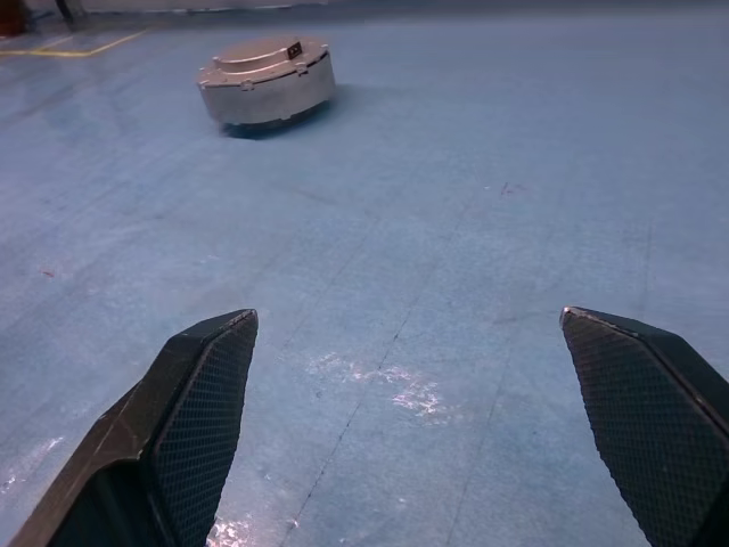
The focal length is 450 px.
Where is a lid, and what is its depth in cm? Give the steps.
Location: (254, 62)
Edges: (201, 72), (327, 46)
Apparent span = √((327 - 201)² + (72 - 46)²) = 129 px
Actual span ≈ 9.3 cm
Distance = focal length · actual span / apparent span = 450 · 9.3 / 129 = 32.4 cm
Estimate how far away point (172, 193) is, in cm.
27.7
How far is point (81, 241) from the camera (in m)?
0.249
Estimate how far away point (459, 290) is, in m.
0.176
